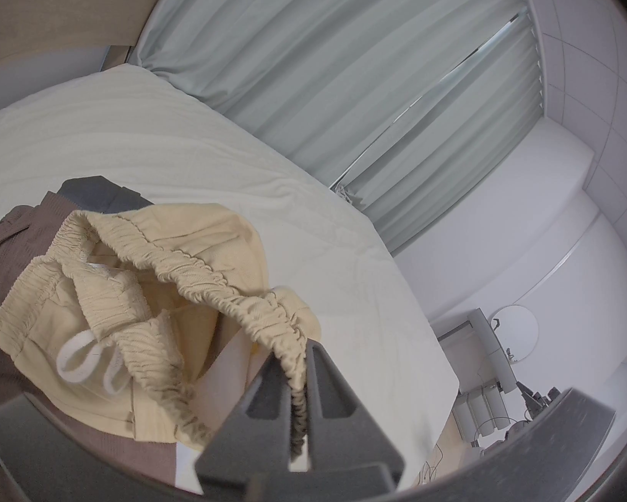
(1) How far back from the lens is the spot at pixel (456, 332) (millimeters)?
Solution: 1992 millimetres.
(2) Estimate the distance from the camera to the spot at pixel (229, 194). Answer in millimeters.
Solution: 448 millimetres.
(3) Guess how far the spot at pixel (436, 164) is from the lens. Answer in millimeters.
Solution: 1459 millimetres.
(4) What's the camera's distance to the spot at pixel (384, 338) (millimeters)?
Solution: 582 millimetres.
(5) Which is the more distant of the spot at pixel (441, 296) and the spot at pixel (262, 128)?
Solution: The spot at pixel (441, 296).
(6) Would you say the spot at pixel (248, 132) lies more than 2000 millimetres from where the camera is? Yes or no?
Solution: No.
